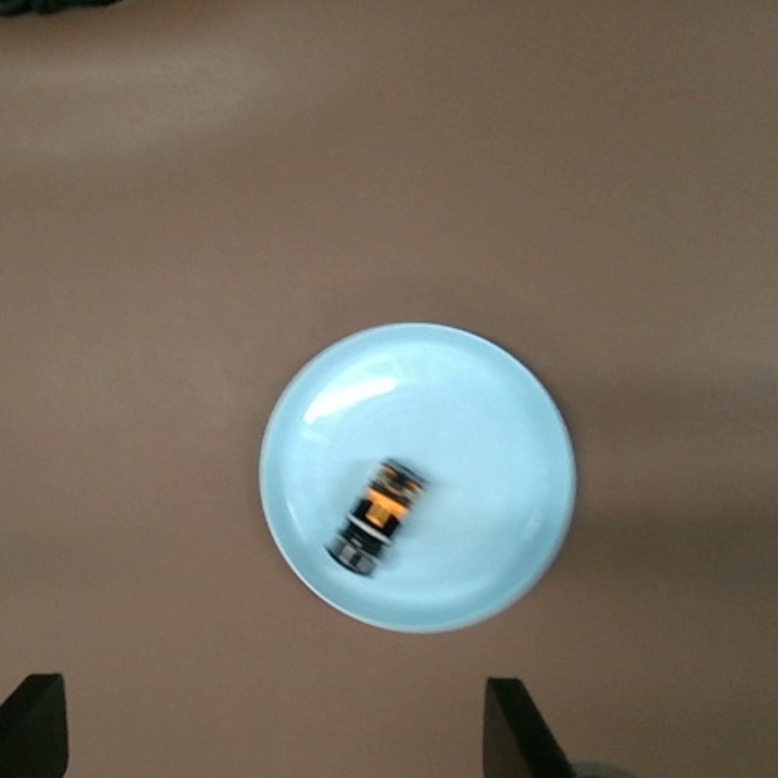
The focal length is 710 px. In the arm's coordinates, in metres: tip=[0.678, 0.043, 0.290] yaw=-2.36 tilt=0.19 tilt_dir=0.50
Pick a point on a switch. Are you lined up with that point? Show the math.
Switch: at (377, 514)
Going straight down, the gripper lands at: (381, 537)
Offset right in the image ≈ -0.001 m
Offset up in the image ≈ 0.014 m
Image right, in the arm's axes = (cos(yaw), sin(yaw)) = (cos(-2.36), sin(-2.36)) = (-0.710, -0.704)
Image up, in the arm's axes = (-sin(yaw), cos(yaw)) = (0.704, -0.710)
Move = offset right × image right + offset up × image up = -0.001 × (-0.710, -0.704) + 0.014 × (0.704, -0.710) = (0.011, -0.009) m
New position = tip + move = (0.678, 0.043) + (0.011, -0.009) = (0.689, 0.034) m
Distance to move = √(0.011² + (-0.009)²) = 0.014 m
Lined up (within 0.02 m)? 0.014 < 0.02, so yes
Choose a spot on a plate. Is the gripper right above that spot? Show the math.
Plate: at (489, 422)
Going straight down, the gripper lands at: (381, 537)
Offset right in the image ≈ 0.063 m
Offset up in the image ≈ 0.065 m
Image right, in the arm's axes = (cos(yaw), sin(yaw)) = (cos(-2.36), sin(-2.36)) = (-0.710, -0.704)
Image up, in the arm's axes = (-sin(yaw), cos(yaw)) = (0.704, -0.710)
Move = offset right × image right + offset up × image up = 0.063 × (-0.710, -0.704) + 0.065 × (0.704, -0.710) = (0.001, -0.091) m
New position = tip + move = (0.678, 0.043) + (0.001, -0.091) = (0.679, -0.048) m
Distance to move = √(0.001² + (-0.091)²) = 0.091 m
Lined up (within 0.02 m)? 0.091 ≥ 0.02, so no
